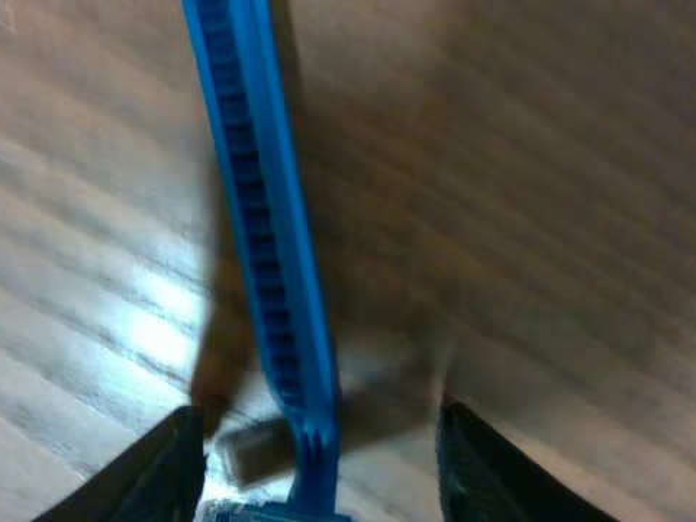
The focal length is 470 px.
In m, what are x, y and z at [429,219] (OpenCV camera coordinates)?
(0.015, -0.008, 0.087)

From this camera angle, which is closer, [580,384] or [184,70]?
[184,70]

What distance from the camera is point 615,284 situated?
0.09 metres

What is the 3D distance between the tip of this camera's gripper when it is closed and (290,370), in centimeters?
1.4

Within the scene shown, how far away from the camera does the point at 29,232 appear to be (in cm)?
8.4

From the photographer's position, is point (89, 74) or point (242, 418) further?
point (242, 418)

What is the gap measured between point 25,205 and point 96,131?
0.02 meters

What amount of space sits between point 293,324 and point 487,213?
1.61 inches

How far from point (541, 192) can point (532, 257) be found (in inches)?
0.48

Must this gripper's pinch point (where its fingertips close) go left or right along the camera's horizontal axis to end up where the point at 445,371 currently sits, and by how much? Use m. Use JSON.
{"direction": "right", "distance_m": 0.028}

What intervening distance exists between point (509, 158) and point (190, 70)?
0.188 feet

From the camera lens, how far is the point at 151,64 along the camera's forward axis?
7.7 centimetres

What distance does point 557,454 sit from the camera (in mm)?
103

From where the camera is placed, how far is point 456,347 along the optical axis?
0.311 ft

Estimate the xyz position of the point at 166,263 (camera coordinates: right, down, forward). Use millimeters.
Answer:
(-35, 0, 87)

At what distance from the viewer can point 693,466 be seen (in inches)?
4.15

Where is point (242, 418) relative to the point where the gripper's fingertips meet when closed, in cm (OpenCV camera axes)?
(-1.4, -0.1, 0.2)

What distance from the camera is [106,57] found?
3.02 inches

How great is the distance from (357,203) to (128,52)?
0.05 m

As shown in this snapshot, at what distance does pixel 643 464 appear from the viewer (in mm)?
105

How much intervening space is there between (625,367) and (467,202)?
48mm

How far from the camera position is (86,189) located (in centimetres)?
8.3

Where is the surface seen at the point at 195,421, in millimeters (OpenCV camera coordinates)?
(-29, 30, 87)
